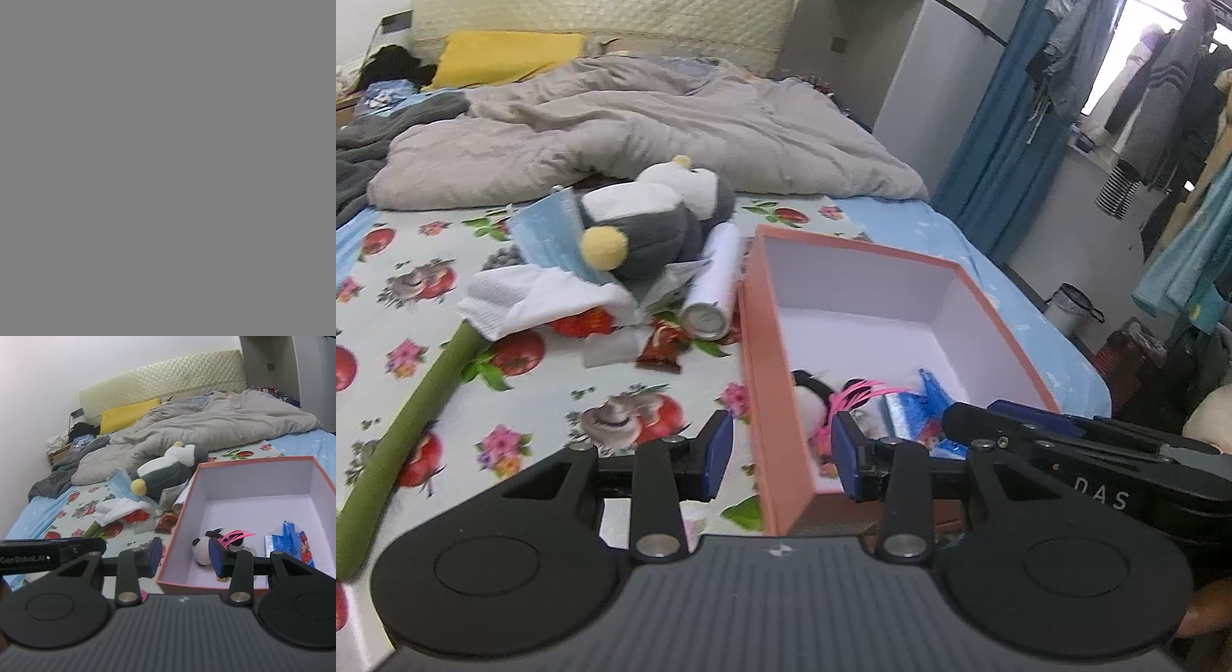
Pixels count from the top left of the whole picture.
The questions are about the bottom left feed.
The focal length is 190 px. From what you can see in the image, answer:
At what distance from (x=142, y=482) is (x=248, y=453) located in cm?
44.4

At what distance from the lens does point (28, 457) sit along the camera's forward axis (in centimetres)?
150.2

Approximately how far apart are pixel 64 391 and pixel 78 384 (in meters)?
0.215

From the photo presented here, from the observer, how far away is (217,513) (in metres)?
0.485

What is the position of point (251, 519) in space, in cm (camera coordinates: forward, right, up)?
(43.1, 19.9, -3.9)

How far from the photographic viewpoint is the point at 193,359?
1.546 meters

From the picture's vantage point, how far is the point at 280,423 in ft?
2.352

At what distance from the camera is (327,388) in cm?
121.3

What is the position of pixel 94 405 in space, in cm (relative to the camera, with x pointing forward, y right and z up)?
(184.0, -85.3, 108.5)

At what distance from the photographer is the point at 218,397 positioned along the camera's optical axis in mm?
1115

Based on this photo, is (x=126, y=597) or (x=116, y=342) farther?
(x=116, y=342)

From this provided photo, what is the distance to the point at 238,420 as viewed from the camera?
0.790 metres

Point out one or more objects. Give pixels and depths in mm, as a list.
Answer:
- small panda plush [201,550]: 344 mm
- blue packet [290,540]: 286 mm
- pink feathered toy [233,536]: 324 mm

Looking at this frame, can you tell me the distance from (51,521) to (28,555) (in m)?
0.701

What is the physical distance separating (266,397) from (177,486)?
1036 millimetres

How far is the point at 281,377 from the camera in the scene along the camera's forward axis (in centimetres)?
147.7

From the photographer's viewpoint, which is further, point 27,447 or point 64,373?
point 64,373

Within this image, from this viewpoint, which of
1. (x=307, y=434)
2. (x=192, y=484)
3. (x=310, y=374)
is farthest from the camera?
(x=310, y=374)
